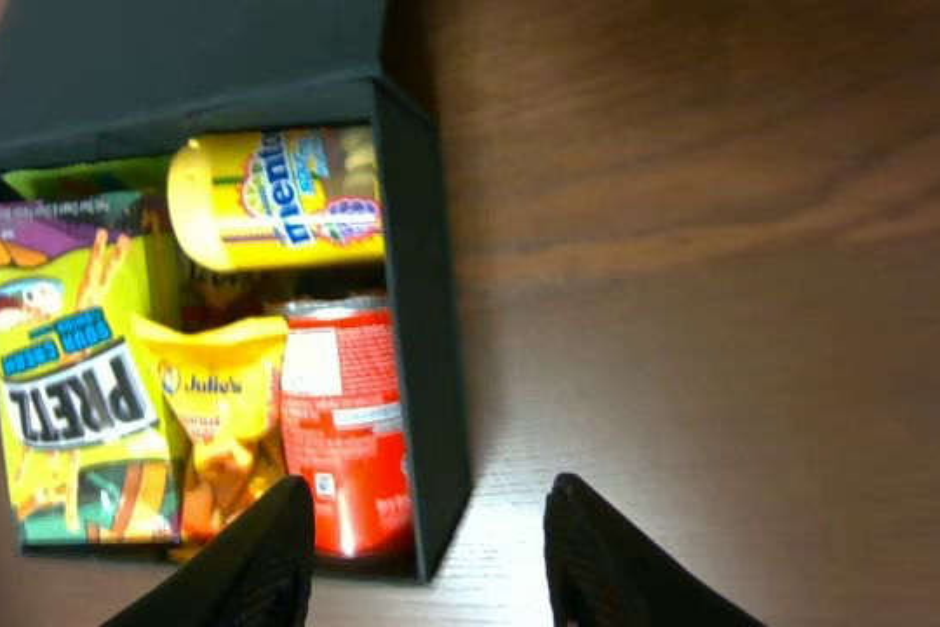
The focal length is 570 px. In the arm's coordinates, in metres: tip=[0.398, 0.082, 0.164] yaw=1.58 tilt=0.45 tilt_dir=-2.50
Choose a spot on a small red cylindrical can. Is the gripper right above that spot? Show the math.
Small red cylindrical can: at (342, 392)
Where the gripper would land: (529, 360)
Gap right in the picture ≈ -0.064 m
Gap up in the picture ≈ -0.004 m
Picture right, in the arm's axes = (cos(yaw), sin(yaw)) = (cos(1.58), sin(1.58)) = (-0.009, 1.000)
Picture up, in the arm's axes = (-sin(yaw), cos(yaw)) = (-1.000, -0.009)
Move = gap right * picture right + gap up * picture up = -0.064 * (-0.009, 1.000) + (-0.004) * (-1.000, -0.009) = (0.005, -0.064) m
Target = tip + move = (0.398, 0.082) + (0.005, -0.064) = (0.403, 0.018) m
Length of the move = sqrt(0.005^2 + (-0.064)^2) = 0.064 m
Lined up (within 0.02 m)? 0.064 >= 0.02, so no
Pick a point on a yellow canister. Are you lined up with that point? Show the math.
Yellow canister: at (275, 199)
Where the gripper would land: (529, 360)
Gap right in the picture ≈ -0.090 m
Gap up in the picture ≈ 0.070 m
Picture right, in the arm's axes = (cos(yaw), sin(yaw)) = (cos(1.58), sin(1.58)) = (-0.009, 1.000)
Picture up, in the arm's axes = (-sin(yaw), cos(yaw)) = (-1.000, -0.009)
Move = gap right * picture right + gap up * picture up = -0.090 * (-0.009, 1.000) + 0.070 * (-1.000, -0.009) = (-0.069, -0.091) m
Target = tip + move = (0.398, 0.082) + (-0.069, -0.091) = (0.329, -0.009) m
Length of the move = sqrt((-0.069)^2 + (-0.091)^2) = 0.114 m
Lined up (within 0.02 m)? 0.114 >= 0.02, so no
